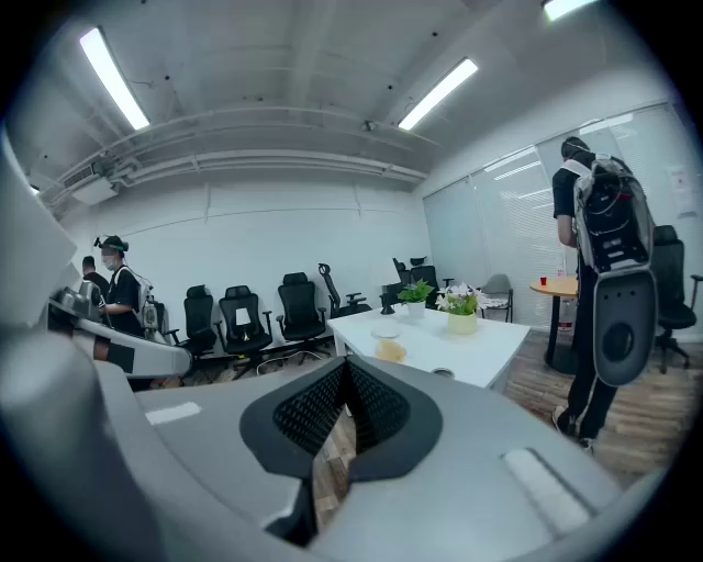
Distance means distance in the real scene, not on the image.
Checking: how far is pixel x=304, y=268 from pixel x=403, y=253? Tell me briefly. Answer: ~1.83 meters
What depth would a depth sensor at the camera report for pixel x=481, y=256? Tell me briefly. Answer: 2.13 meters or so.
i need the depth for pixel x=398, y=216
Tell me briefly. Answer: It's about 3.07 meters away.
the depth at pixel x=300, y=182? Tell me briefly. Answer: 2.42 meters or so.
distance from camera to pixel x=213, y=276? Tell me briefly. Answer: The camera is 1.91 meters from pixel x=213, y=276.
